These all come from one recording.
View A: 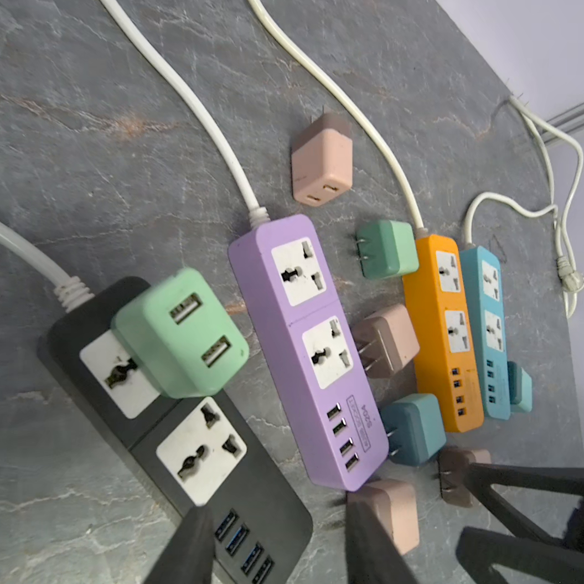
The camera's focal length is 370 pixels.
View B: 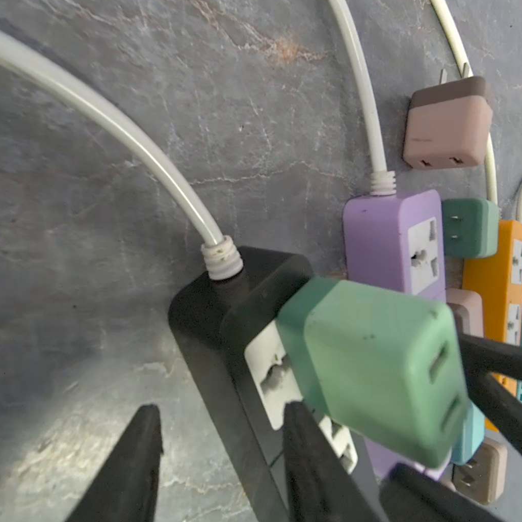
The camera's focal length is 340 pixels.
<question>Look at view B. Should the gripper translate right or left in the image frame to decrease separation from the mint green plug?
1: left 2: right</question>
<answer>2</answer>
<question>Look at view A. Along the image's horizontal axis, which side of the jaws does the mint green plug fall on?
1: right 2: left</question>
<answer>2</answer>
